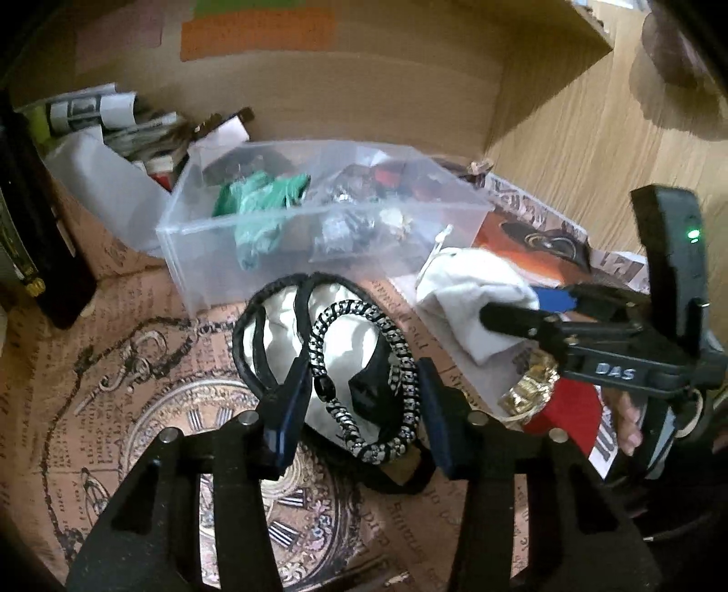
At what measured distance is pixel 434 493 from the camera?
0.113m

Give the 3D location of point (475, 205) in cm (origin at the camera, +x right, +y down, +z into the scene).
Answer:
(9.3, -7.3, 21.1)

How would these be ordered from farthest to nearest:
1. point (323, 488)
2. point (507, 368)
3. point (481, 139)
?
point (481, 139) → point (507, 368) → point (323, 488)

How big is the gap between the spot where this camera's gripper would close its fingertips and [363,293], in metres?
0.079

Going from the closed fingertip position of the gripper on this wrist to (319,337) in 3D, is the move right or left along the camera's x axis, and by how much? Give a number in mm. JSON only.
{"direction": "left", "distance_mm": 20}

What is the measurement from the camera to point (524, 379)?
0.492 ft

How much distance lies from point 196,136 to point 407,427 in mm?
368

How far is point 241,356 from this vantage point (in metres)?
0.147

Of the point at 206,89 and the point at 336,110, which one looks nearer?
the point at 206,89

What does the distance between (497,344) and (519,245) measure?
21.4cm

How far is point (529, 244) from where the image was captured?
329 mm

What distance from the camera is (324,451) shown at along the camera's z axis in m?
0.118

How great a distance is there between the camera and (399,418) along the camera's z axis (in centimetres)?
10.6

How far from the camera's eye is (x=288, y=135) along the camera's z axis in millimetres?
344

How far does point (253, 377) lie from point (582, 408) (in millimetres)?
214

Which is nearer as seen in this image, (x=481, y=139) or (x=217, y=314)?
(x=217, y=314)

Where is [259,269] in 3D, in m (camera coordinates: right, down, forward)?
(-0.071, -0.017, 0.179)

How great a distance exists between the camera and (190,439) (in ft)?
0.217

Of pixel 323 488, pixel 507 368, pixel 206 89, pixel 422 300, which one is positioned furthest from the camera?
pixel 206 89

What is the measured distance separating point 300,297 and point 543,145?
442mm

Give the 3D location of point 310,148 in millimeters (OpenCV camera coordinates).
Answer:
(-58, -159, 273)

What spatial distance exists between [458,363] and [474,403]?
31 mm

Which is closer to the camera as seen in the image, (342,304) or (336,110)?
(342,304)

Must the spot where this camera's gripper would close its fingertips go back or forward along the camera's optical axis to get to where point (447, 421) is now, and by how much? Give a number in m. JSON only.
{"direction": "back", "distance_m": 0.055}

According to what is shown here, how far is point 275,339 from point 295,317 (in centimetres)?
1.8

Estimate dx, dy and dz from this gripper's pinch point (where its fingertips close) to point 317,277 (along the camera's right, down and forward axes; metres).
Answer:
(-0.031, -0.046, 0.056)

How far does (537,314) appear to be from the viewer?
0.138 metres
